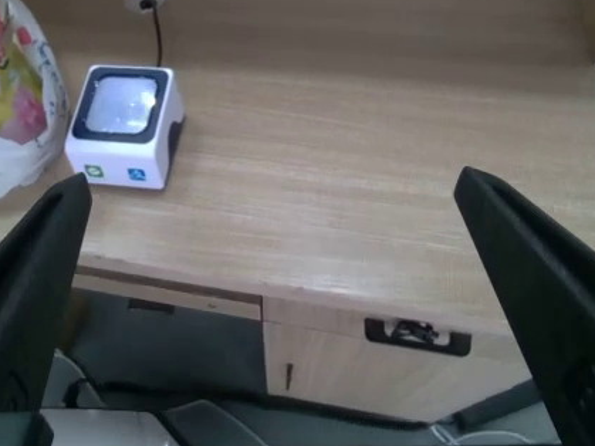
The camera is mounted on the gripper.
Input: I need the depth offset of the spot at (368, 13) relative to the spot at (156, 193), please.
[A] 16.3 centimetres
[B] 34.5 centimetres
Output: A
Input: Based on this photo, what's the distance between the spot at (378, 176) and the spot at (232, 243)?
[A] 17.1 centimetres
[B] 24.5 centimetres
Output: A
Input: What distance separates the spot at (392, 314) from the camera?
[A] 92.3 centimetres
[B] 22.5 centimetres
[C] 11.1 centimetres
[D] 45.5 centimetres
Output: D
